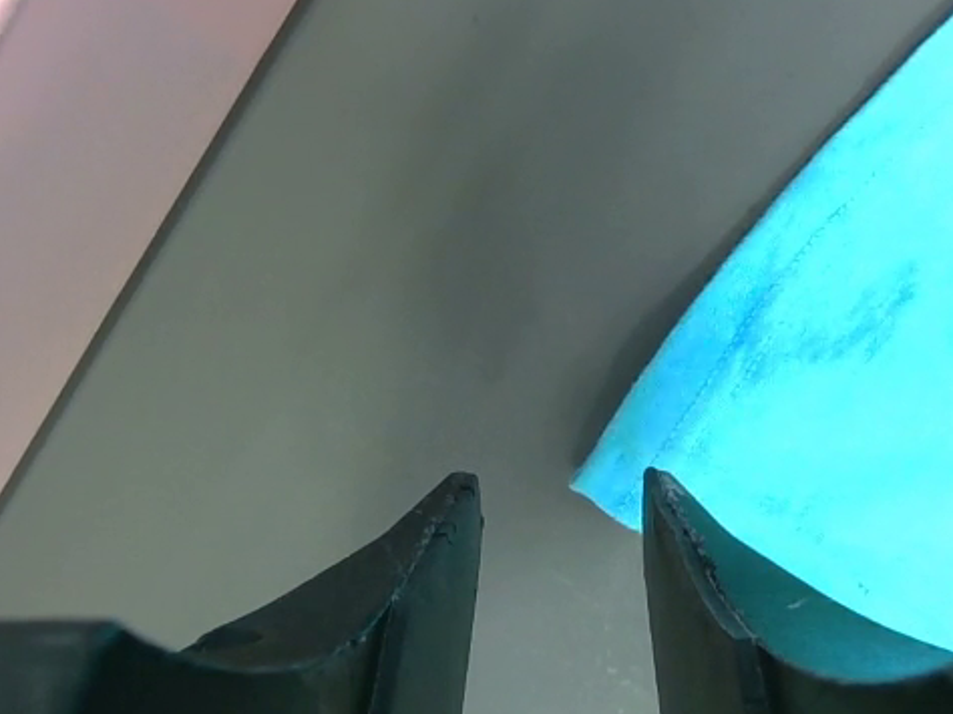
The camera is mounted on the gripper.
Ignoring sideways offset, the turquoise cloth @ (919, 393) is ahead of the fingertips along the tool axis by 2.5 cm.
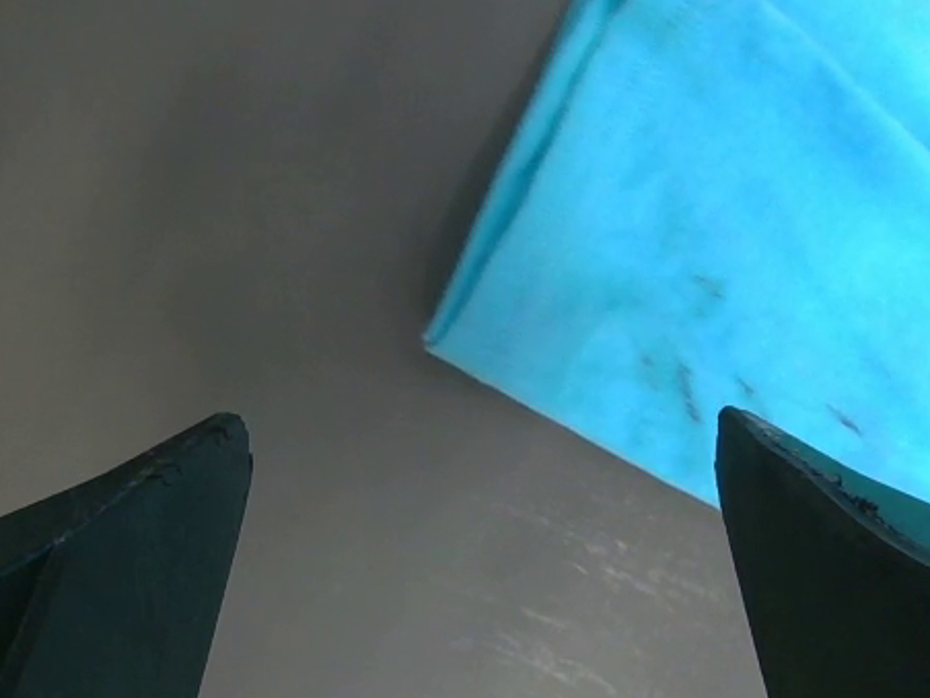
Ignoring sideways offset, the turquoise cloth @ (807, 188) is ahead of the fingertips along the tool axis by 7.6 cm.
